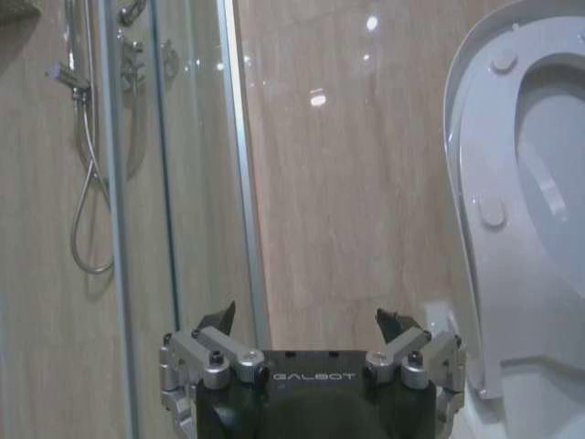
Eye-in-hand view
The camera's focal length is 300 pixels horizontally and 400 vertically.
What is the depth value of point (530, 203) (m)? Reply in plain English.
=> Measured from the camera, point (530, 203) is 0.466m away.
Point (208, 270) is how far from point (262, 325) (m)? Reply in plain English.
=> A straight line from point (262, 325) to point (208, 270) would be 0.247m long.
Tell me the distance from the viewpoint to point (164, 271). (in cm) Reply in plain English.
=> From where the picture was taken, point (164, 271) is about 42.0cm away.
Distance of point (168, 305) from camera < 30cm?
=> no
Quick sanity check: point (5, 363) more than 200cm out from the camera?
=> no
